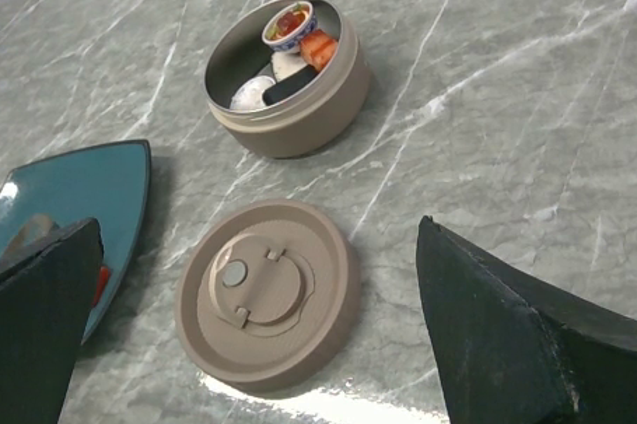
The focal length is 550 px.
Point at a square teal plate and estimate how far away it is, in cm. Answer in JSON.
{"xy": [101, 182], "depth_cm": 44.9}
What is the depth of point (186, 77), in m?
0.509
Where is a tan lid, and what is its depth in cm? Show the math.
Location: (269, 290)
Endpoints: (199, 365), (337, 228)
Size in the image = √((337 − 199)² + (365 − 228)²) = 194 px
Actual size ≈ 11.1 cm
Depth = focal length × actual size ÷ size in the image = 550 × 11.1 ÷ 194 = 31.5 cm
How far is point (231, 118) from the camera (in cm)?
37.0
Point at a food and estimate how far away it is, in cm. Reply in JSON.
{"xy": [318, 48], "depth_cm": 37.0}
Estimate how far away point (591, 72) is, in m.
0.325
